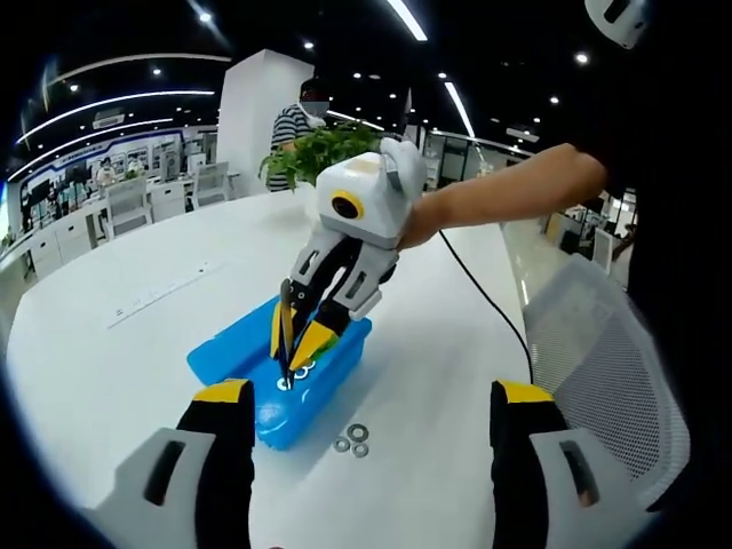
I need the depth offset of the point at 534,117 relative to the point at 344,232, please. No need to be exact. Spell it out. two thousand nine hundred millimetres
Quick one: depth of the table washers seen at 353,435? No need to be exact. Spell it out. one hundred eighty-eight millimetres
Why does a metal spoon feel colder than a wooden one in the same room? Metal conducts heat away from your hand faster than wood does.
Along the optical axis, what's the offset from the point at 293,119 to the point at 517,143? No need to be exact. Spell it out. three thousand two hundred forty-three millimetres
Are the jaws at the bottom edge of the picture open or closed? Open
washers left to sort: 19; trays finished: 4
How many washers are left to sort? 19 washers
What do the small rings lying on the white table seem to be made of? Shiny metal
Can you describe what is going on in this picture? A person's arm holds a white and black gripper with yellow tips over a blue container on a white table, with a few metal washers nearby and an office in the background.
If I'm looking through this camera, how far away is the point at 217,225? No need to be exact. Spell it out. six hundred fifty-three millimetres
